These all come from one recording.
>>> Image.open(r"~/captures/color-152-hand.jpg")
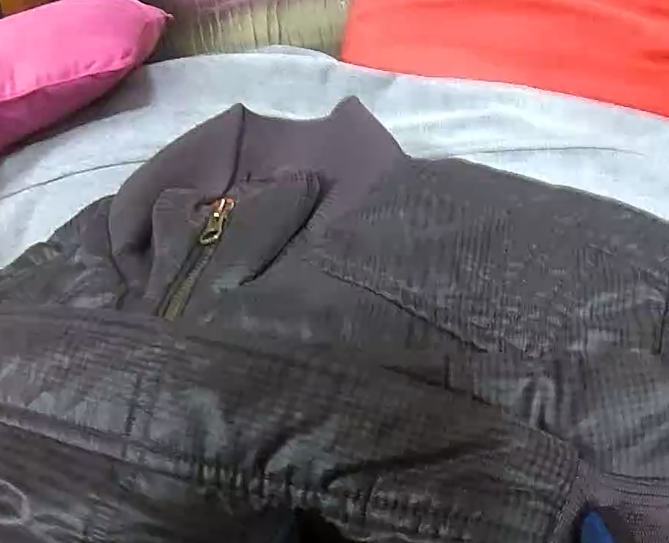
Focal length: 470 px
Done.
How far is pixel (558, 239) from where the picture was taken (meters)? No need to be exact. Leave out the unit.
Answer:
0.16
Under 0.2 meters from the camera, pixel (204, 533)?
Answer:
Yes.
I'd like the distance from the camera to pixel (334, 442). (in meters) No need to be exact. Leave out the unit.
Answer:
0.11
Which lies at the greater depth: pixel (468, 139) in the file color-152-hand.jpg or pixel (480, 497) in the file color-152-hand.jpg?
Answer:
pixel (468, 139) in the file color-152-hand.jpg
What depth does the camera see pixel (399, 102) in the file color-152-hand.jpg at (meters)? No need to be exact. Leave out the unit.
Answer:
0.34
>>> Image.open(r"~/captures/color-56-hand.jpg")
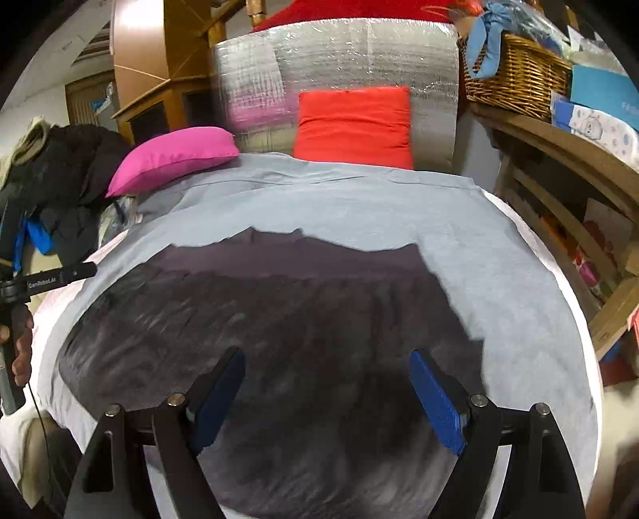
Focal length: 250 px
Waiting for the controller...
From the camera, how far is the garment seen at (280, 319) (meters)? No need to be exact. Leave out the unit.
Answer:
0.21
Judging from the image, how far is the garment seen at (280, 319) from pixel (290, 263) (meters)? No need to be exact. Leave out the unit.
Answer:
0.09
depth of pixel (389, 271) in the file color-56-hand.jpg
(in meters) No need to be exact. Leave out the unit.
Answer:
0.26
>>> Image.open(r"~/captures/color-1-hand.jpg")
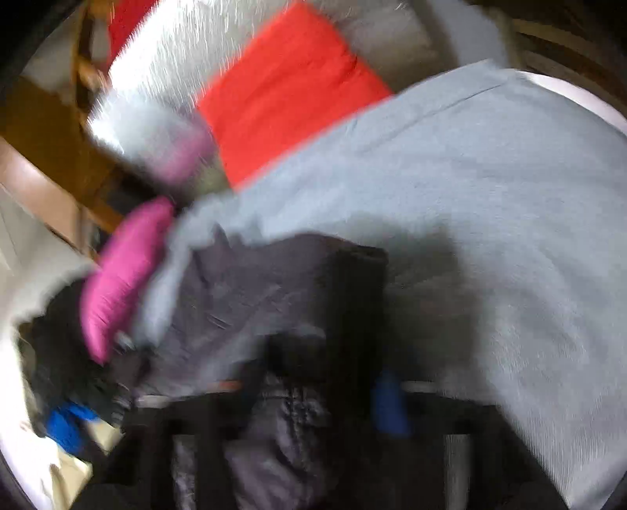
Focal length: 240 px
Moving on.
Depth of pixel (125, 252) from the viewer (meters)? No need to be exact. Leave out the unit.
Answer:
0.34
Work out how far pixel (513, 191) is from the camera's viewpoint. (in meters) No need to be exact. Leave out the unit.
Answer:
0.09
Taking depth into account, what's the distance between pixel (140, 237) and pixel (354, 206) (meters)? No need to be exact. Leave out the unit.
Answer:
0.42
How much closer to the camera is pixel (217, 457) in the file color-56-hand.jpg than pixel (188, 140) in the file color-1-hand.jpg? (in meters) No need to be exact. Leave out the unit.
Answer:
0.48
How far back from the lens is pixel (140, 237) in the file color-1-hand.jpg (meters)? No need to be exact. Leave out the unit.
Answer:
0.38
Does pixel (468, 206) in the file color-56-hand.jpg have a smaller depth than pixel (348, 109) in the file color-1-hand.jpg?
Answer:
No.
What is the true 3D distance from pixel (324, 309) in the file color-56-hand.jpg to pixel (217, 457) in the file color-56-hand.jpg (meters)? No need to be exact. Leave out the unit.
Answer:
0.15
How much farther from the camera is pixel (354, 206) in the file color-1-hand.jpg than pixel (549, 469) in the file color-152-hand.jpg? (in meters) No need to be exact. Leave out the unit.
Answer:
0.08
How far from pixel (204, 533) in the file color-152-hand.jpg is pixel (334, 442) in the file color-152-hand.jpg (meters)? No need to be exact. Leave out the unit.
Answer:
0.04
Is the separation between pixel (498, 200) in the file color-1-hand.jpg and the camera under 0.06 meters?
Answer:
No.
